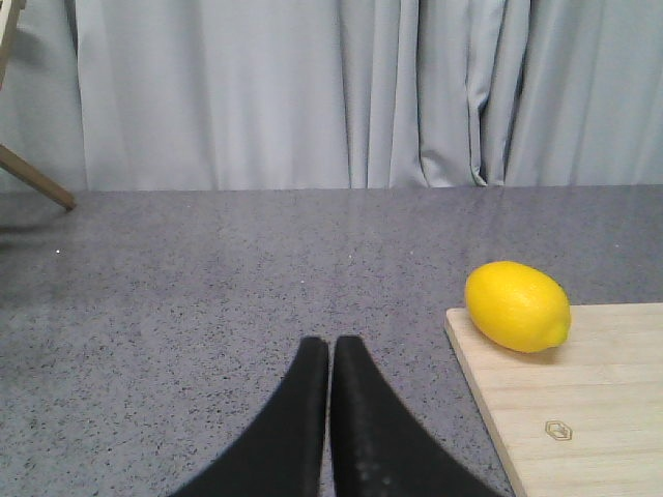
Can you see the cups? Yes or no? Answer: no
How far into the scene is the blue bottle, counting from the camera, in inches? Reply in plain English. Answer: The camera can't see the blue bottle from here.
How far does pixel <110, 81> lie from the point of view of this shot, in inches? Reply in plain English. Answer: In this image, the depth of pixel <110, 81> is roughly 26.5 inches.
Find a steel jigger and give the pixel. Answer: This photo doesn't show any steel jigger.
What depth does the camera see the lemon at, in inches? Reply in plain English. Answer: The lemon sits 15.3 inches from the camera.
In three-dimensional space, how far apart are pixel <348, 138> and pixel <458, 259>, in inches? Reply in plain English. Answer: The 3D distance between pixel <348, 138> and pixel <458, 259> comes to 10.6 inches.
